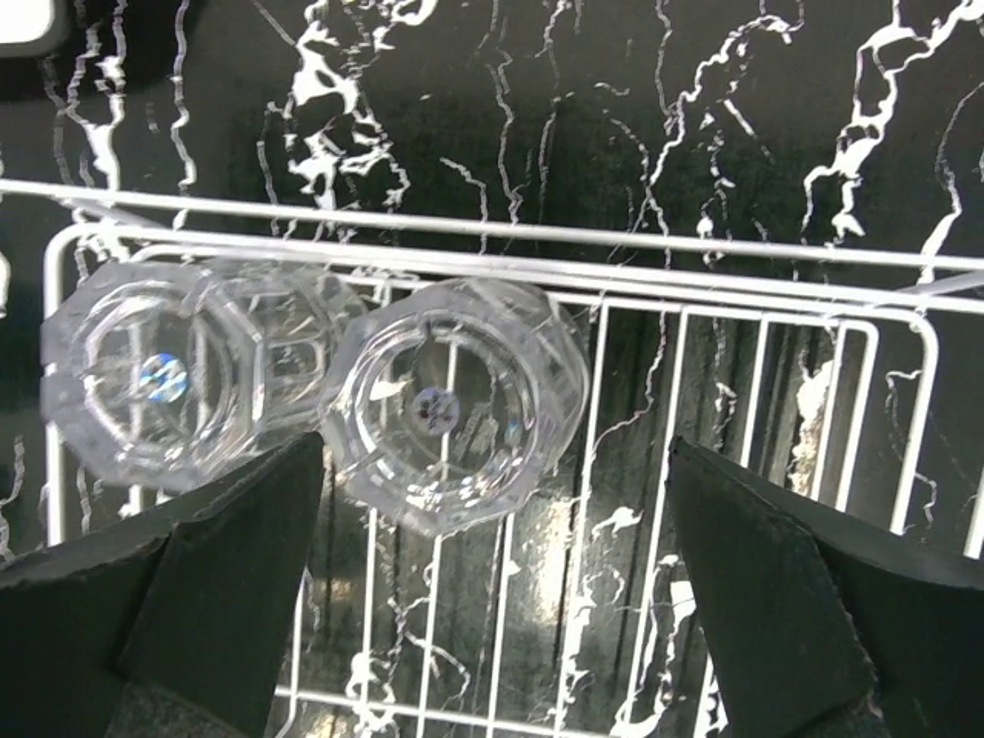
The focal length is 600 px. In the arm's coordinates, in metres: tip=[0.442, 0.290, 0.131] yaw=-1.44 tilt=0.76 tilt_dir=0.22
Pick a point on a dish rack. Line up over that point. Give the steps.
Dish rack: pixel (551, 561)
Where the gripper would land: (495, 442)
Error right in the image ≈ 0.014 m
Error up in the image ≈ -0.079 m
Image right, in the arm's axes = (cos(yaw), sin(yaw)) = (cos(-1.44), sin(-1.44)) = (0.130, -0.991)
Image up, in the arm's axes = (-sin(yaw), cos(yaw)) = (0.991, 0.130)
Move = error right * image right + error up * image up = 0.014 * (0.130, -0.991) + (-0.079) * (0.991, 0.130) = (-0.076, -0.024) m
Goal = tip + move = (0.442, 0.290) + (-0.076, -0.024) = (0.366, 0.266) m
Distance to move = sqrt((-0.076)^2 + (-0.024)^2) = 0.080 m
Lined up to begin with (within 0.02 m)? 0.080 >= 0.02, so no
